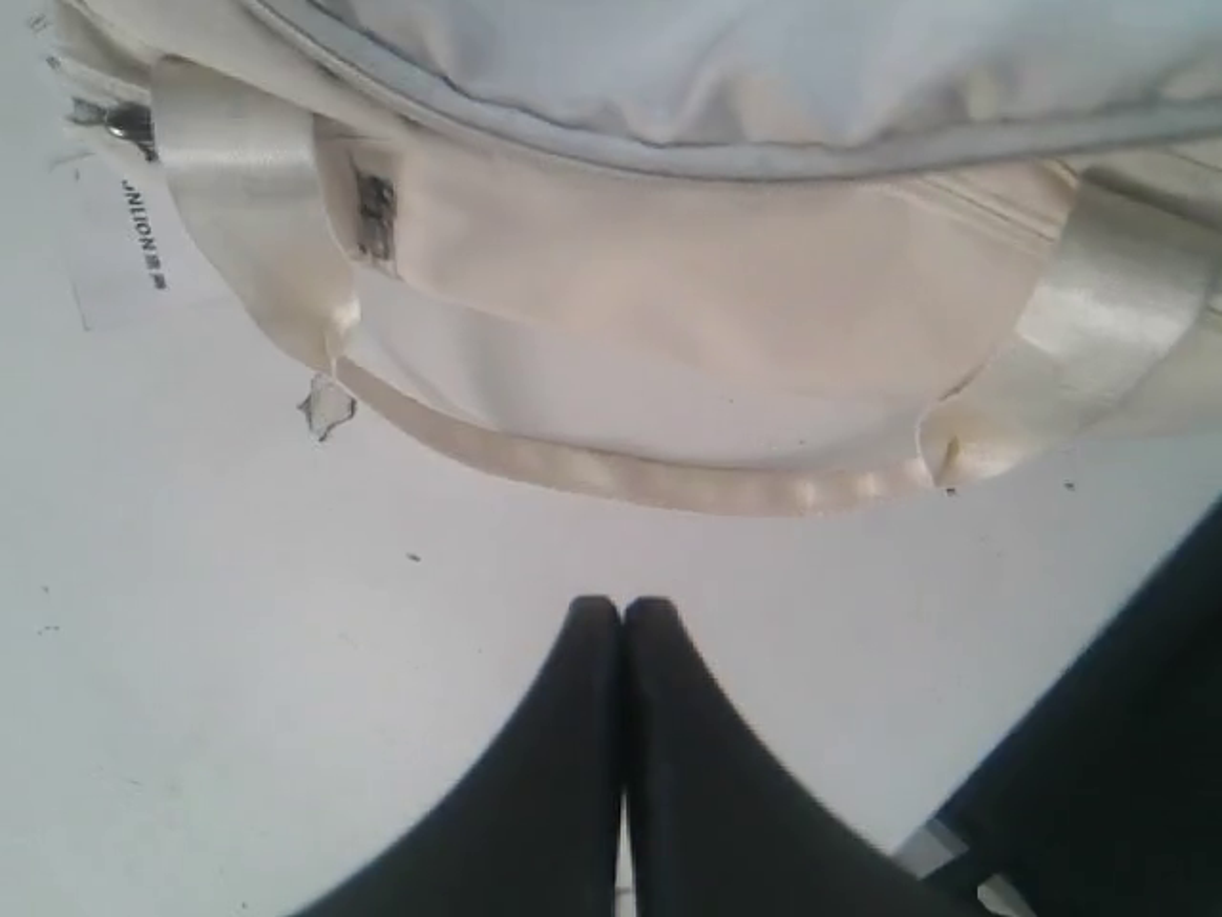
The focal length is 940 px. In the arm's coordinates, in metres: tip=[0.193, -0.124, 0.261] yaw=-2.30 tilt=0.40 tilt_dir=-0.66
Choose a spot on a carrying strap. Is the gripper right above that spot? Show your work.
Carrying strap: at (631, 476)
Going straight down, the gripper lands at: (628, 523)
Offset right in the image ≈ 0.001 m
Offset up in the image ≈ 0.018 m
Image right, in the arm's axes = (cos(yaw), sin(yaw)) = (cos(-2.30), sin(-2.30)) = (-0.666, -0.746)
Image up, in the arm's axes = (-sin(yaw), cos(yaw)) = (0.746, -0.666)
Move = offset right * image right + offset up * image up = 0.001 * (-0.666, -0.746) + 0.018 * (0.746, -0.666) = (0.013, -0.013) m
Goal = tip + move = (0.193, -0.124) + (0.013, -0.013) = (0.206, -0.137) m
Length of the move = sqrt(0.013^2 + (-0.013)^2) = 0.018 m
Lined up (within 0.02 m)? 0.018 < 0.02, so yes
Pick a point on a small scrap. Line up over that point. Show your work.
Small scrap: at (327, 407)
Going straight down, the gripper lands at: (628, 523)
Offset right in the image ≈ -0.119 m
Offset up in the image ≈ 0.045 m
Image right, in the arm's axes = (cos(yaw), sin(yaw)) = (cos(-2.30), sin(-2.30)) = (-0.666, -0.746)
Image up, in the arm's axes = (-sin(yaw), cos(yaw)) = (0.746, -0.666)
Move = offset right * image right + offset up * image up = -0.119 * (-0.666, -0.746) + 0.045 * (0.746, -0.666) = (0.113, 0.059) m
Goal = tip + move = (0.193, -0.124) + (0.113, 0.059) = (0.306, -0.065) m
Length of the move = sqrt(0.113^2 + 0.059^2) = 0.127 m
Lined up before the move (within 0.02 m)? 0.127 >= 0.02, so no
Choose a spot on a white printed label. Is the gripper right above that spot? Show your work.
White printed label: at (132, 241)
Going straight down, the gripper lands at: (628, 523)
Offset right in the image ≈ -0.198 m
Offset up in the image ≈ 0.111 m
Image right, in the arm's axes = (cos(yaw), sin(yaw)) = (cos(-2.30), sin(-2.30)) = (-0.666, -0.746)
Image up, in the arm's axes = (-sin(yaw), cos(yaw)) = (0.746, -0.666)
Move = offset right * image right + offset up * image up = -0.198 * (-0.666, -0.746) + 0.111 * (0.746, -0.666) = (0.215, 0.074) m
Goal = tip + move = (0.193, -0.124) + (0.215, 0.074) = (0.408, -0.050) m
Length of the move = sqrt(0.215^2 + 0.074^2) = 0.227 m
Lined up (within 0.02 m)? 0.227 >= 0.02, so no
